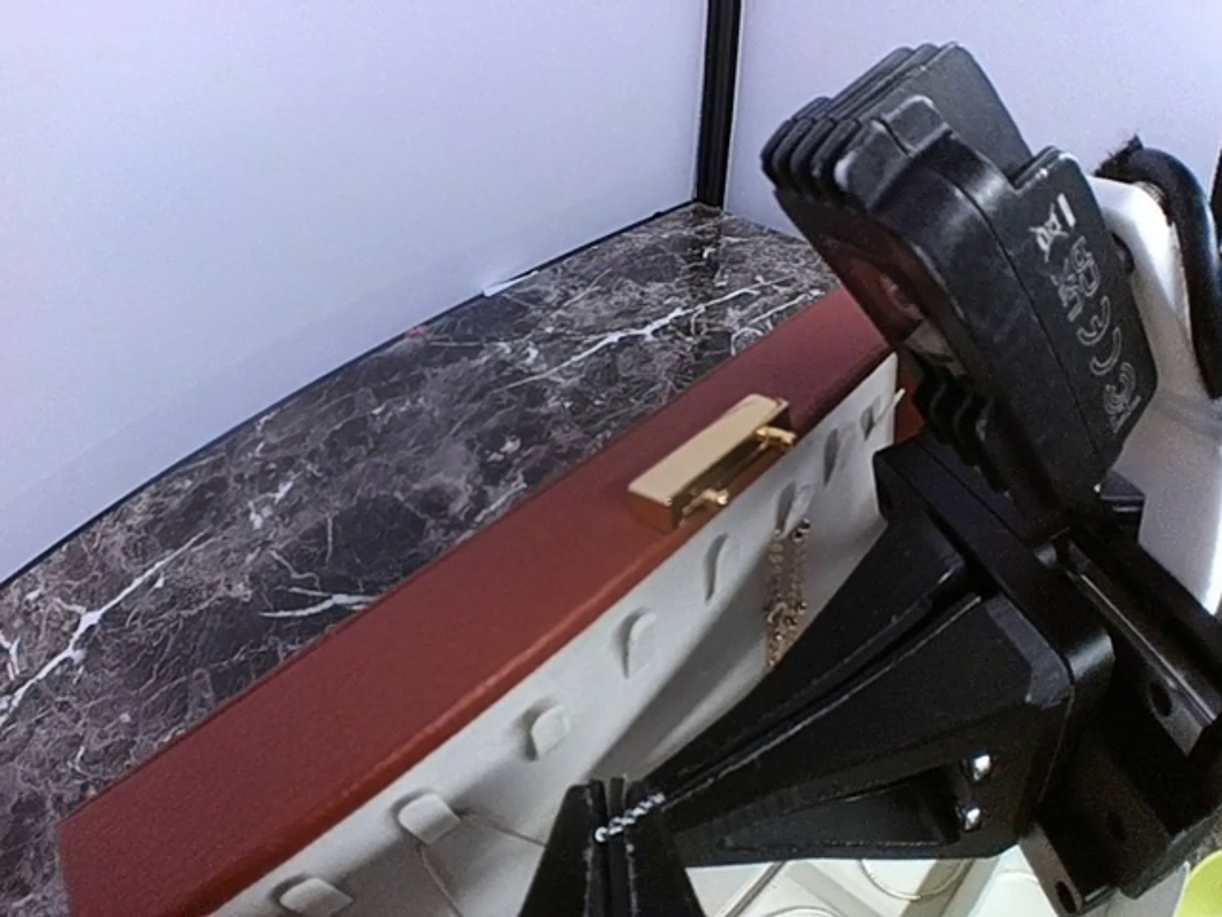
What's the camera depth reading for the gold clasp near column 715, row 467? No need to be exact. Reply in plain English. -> The camera is 4 inches from the gold clasp near column 715, row 467.
